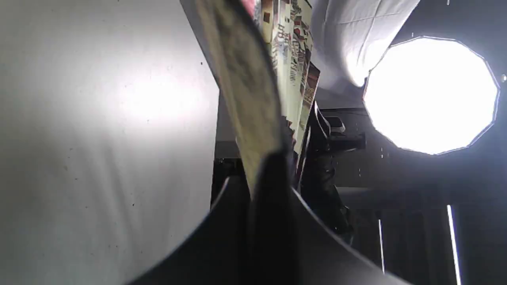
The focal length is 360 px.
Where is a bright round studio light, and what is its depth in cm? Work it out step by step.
Pixel: (431, 95)
Edge pixels: (424, 153), (438, 37)
Size in pixels = √((438 − 424)² + (153 − 37)²) = 117 px
Real size ≈ 89.9 cm
Depth = focal length × real size ÷ size in pixels = 360 × 89.9 ÷ 117 = 276.6 cm
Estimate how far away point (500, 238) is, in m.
3.489
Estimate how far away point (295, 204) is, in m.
0.100
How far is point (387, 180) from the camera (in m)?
4.920
